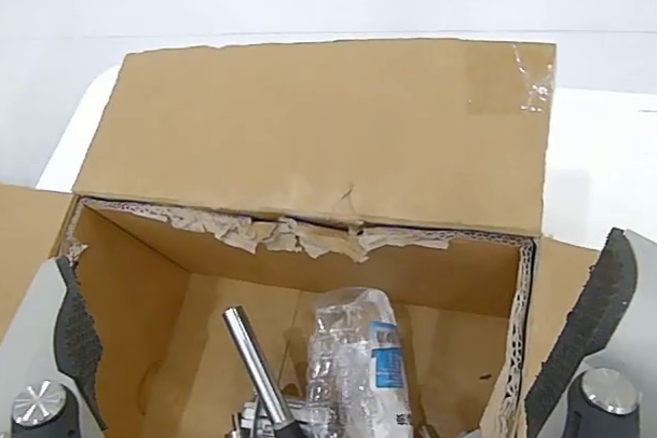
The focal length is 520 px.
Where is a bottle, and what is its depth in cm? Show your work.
Pixel: (357, 392)
Edges: (307, 431), (412, 415)
Size in the image = √((412 − 307)² + (431 − 415)²) = 106 px
Actual size ≈ 7.4 cm
Depth = focal length × actual size ÷ size in the image = 520 × 7.4 ÷ 106 = 36.3 cm
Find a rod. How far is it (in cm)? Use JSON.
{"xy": [265, 383], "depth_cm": 36.2}
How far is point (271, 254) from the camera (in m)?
0.37
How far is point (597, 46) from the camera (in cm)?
118.2
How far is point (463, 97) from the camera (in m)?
0.29
